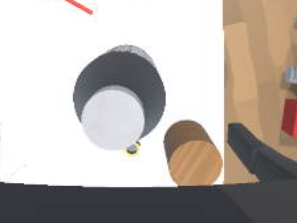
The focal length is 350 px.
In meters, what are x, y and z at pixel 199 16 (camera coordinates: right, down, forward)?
(0.050, -0.091, 0.327)

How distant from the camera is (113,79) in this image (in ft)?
0.616

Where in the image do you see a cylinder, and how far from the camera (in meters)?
(191,154), 0.287 meters

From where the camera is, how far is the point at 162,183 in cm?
36.5

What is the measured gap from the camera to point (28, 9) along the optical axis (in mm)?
321

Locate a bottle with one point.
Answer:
(118, 107)

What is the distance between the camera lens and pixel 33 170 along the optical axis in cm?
35.9

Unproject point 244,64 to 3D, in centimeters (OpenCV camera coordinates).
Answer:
(9.6, -4.6, 33.9)

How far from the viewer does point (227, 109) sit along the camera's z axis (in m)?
0.349

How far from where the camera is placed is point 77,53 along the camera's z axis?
13.08 inches

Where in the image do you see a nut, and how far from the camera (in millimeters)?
[133, 153], 350 millimeters

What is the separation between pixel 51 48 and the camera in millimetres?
330

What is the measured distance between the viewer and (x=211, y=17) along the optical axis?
1.075ft
